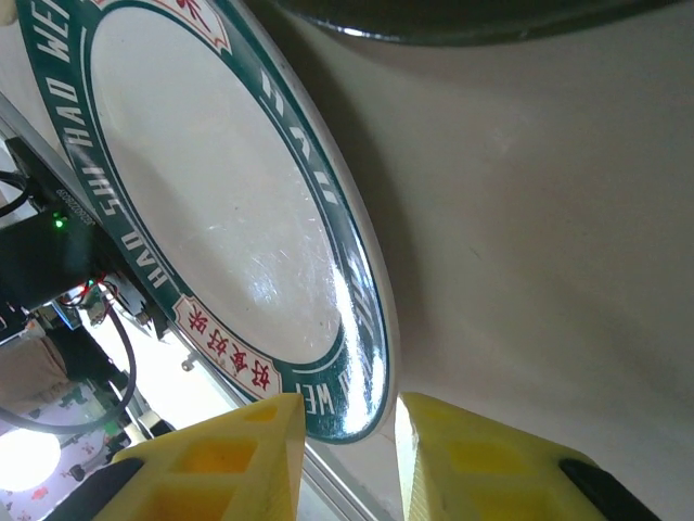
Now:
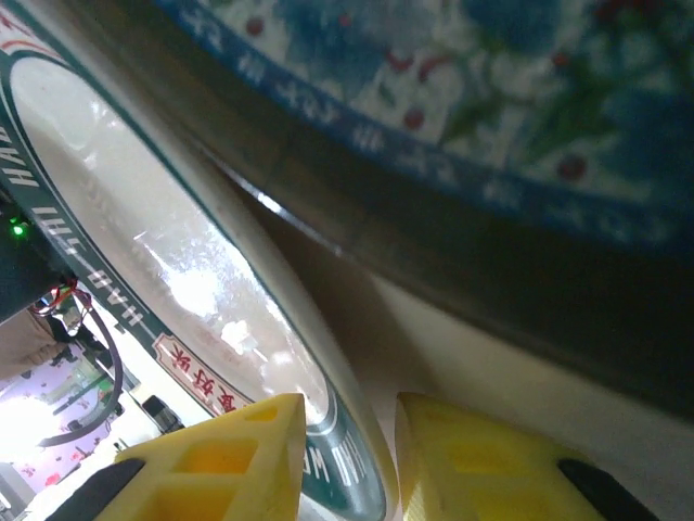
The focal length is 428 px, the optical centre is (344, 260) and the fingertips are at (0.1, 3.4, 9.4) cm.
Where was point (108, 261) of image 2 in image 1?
[143, 222]
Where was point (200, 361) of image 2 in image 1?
[216, 321]
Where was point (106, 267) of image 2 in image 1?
[140, 228]
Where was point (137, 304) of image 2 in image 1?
[163, 266]
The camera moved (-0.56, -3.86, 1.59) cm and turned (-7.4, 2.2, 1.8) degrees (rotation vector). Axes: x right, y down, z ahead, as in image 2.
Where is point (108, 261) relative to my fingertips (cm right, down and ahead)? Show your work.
Same point in image 1: (143, 222)
Lens distortion: small
Without the rotation = (143, 222) rotated by (7.4, -2.2, -1.8) degrees = (116, 171)
Parallax in y = 171 - 261 = -90 px
Pixels from centre = 171 - 260 = -89 px
Depth = (focal length * move down - pixels from centre * move ahead) / parallax = (428 * (-3.86) - (-89) * 1.59) / (-90) = (-1652.08 - (-141.51)) / (-90) = -1510.57 / (-90) = 16.8 cm
Right of the camera = (x - centre x) * depth / focal length = (108 - 344) * 16.8 / 428 = -9.3 cm
Down from the camera = (y - centre y) * depth / focal length = (261 - 260) * 16.8 / 428 = 0.0 cm
Offset = (right, down, depth) - fingertips = (-9.3, 0.0, 16.8) - (0.1, 3.4, 9.4) = (-9.4, -3.4, 7.4) cm
If I closed now, would that point be between the fingertips? no
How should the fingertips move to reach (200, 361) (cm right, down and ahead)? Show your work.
Same point in image 1: (216, 321)
Lens distortion: small
Without the rotation = (216, 321) rotated by (7.4, -2.2, -1.8) degrees = (200, 270)
Parallax in y = 270 - 361 = -91 px
Pixels from centre = 270 - 260 = 10 px
Depth = (focal length * move down - pixels from centre * move ahead) / parallax = (428 * (-3.86) - 10 * 1.59) / (-91) = (-1652.08 - 15.9) / (-91) = -1667.98 / (-91) = 18.3 cm
Right of the camera = (x - centre x) * depth / focal length = (200 - 344) * 18.3 / 428 = -6.2 cm
Down from the camera = (y - centre y) * depth / focal length = (361 - 260) * 18.3 / 428 = 4.3 cm
Offset = (right, down, depth) - fingertips = (-6.2, 4.3, 18.3) - (0.1, 3.4, 9.4) = (-6.3, 0.9, 8.9) cm
If I closed now, would that point be between the fingertips? no
